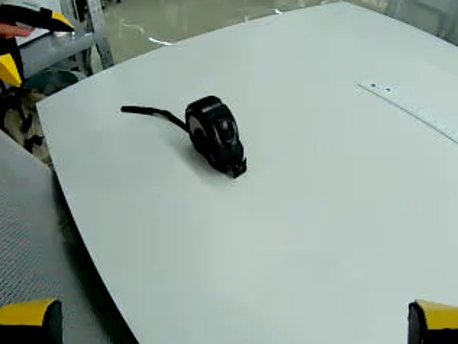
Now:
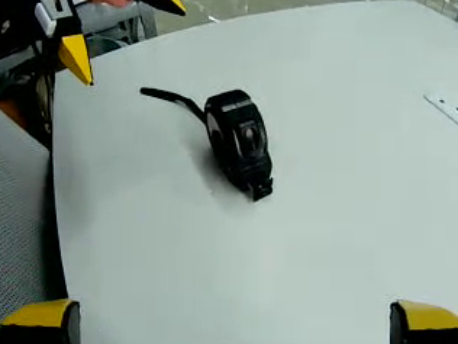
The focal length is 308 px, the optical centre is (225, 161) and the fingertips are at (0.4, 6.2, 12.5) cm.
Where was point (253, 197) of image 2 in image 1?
[232, 175]
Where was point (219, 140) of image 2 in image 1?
[201, 135]
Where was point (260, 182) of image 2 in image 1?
[236, 162]
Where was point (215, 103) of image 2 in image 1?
[195, 108]
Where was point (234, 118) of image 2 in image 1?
[212, 116]
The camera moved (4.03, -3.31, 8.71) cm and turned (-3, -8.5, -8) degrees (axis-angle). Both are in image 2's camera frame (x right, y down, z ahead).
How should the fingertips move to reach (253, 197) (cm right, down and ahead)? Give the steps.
Same point in image 1: (232, 175)
Lens distortion: small
Without the rotation = (232, 175) rotated by (3, 8.5, 8) degrees = (277, 163)
Shift in y = 163 - 197 = -34 px
Pixels from centre = 163 - 161 = 2 px
Depth = (focal length × move down - pixels from centre × move ahead) / shift = (308 × (-3.31) - 2 × 8.71) / (-34) = (-1019.48 - 17.42) / (-34) = -1036.9 / (-34) = 30.5 cm
Right of the camera = (x - centre x) × depth / focal length = (253 - 225) × 30.5 / 308 = 2.8 cm
Down from the camera = (y - centre y) × depth / focal length = (197 - 161) × 30.5 / 308 = 3.6 cm
From the fingertips = (right, down, depth) - fingertips = (2.8, 3.6, 30.5) - (0.4, 6.2, 12.5) = (2.4, -2.6, 18.0) cm
Would closing now pinch that exact spot? no
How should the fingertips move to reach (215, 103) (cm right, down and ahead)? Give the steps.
Same point in image 1: (195, 108)
Lens distortion: small
Without the rotation = (195, 108) rotated by (3, 8.5, 8) degrees = (249, 91)
Shift in x = 249 - 215 = 34 px
Pixels from centre = 249 - 225 = 24 px
Depth = (focal length × move right - pixels from centre × move ahead) / shift = (308 × 4.03 - 24 × 8.71) / 34 = (1241.24 - 209.04) / 34 = 1032.2 / 34 = 30.4 cm
Right of the camera ≈ -1.1 cm
Down from the camera ≈ -5.8 cm
From the fingertips = (right, down, depth) - fingertips = (-1.1, -5.8, 30.4) - (0.4, 6.2, 12.5) = (-1.5, -12.0, 17.9) cm
Would closing now pinch that exact spot? no
